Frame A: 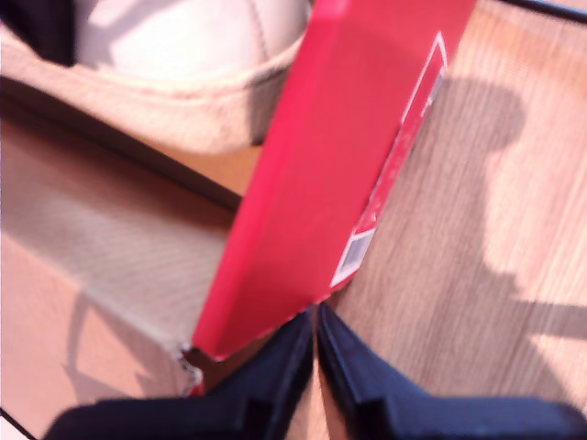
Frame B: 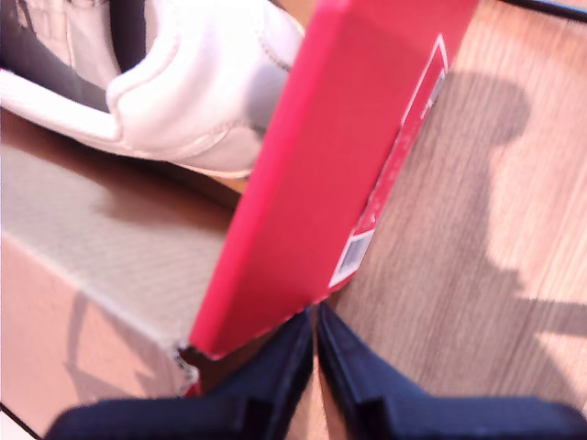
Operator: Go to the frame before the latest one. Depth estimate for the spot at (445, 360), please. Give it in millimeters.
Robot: 175 millimeters.
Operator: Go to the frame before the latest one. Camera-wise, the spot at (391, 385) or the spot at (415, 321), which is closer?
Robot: The closer one is the spot at (391, 385).
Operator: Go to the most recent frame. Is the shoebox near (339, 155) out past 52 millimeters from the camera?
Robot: yep
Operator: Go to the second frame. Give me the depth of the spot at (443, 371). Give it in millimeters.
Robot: I'd say 175 millimeters.
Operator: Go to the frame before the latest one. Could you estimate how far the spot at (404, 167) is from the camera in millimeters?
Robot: 179 millimeters.
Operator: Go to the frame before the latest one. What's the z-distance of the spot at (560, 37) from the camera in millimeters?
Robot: About 156 millimeters.
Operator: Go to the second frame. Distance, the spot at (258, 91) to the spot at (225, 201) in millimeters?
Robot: approx 86 millimeters
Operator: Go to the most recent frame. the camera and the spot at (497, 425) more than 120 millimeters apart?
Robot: nope
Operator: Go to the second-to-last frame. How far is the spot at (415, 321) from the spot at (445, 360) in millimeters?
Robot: Around 19 millimeters, point to point.
